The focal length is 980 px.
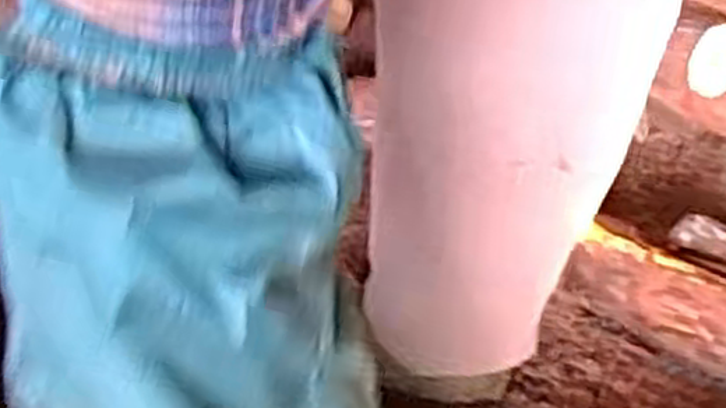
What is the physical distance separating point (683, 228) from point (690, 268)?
8.1cm

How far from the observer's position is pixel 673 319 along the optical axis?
0.800 m

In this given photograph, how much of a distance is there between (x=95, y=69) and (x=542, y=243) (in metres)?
0.484

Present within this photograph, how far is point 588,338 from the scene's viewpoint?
2.840 feet

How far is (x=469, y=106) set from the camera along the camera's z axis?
23.01 inches

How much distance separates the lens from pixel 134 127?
0.233m

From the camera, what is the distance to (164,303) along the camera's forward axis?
0.240m

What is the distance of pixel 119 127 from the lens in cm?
23.3

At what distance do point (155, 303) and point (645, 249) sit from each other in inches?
25.43

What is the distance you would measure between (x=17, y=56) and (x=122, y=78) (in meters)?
0.031

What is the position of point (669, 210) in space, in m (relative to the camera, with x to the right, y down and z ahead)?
(0.303, 0.004, 1.043)

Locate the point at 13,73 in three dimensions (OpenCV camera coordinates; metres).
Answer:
(-0.089, -0.033, 0.240)

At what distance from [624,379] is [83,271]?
650mm

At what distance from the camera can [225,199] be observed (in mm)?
239

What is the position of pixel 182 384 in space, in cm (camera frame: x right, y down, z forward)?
(-4.7, 4.6, 25.3)

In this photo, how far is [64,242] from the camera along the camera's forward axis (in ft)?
0.797

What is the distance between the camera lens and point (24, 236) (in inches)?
9.88

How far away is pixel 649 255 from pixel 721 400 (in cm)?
11.7
